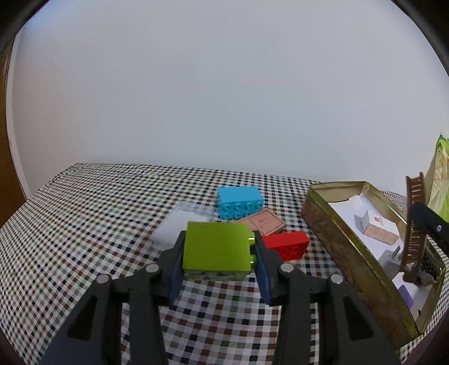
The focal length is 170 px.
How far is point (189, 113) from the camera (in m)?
0.331
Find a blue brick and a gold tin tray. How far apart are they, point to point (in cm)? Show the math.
Blue brick: pixel (236, 202), depth ≈ 22.9 cm
Gold tin tray: pixel (348, 261), depth ≈ 15.0 cm
Difference across the image ≈ 14.9 cm
Depth difference = 22.9 - 15.0 = 7.9 cm
Straight-line distance = √(difference across the image² + depth difference²) = √(14.9² + 7.9²) = 16.9 cm
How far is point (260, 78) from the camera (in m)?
0.275
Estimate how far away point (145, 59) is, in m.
0.271
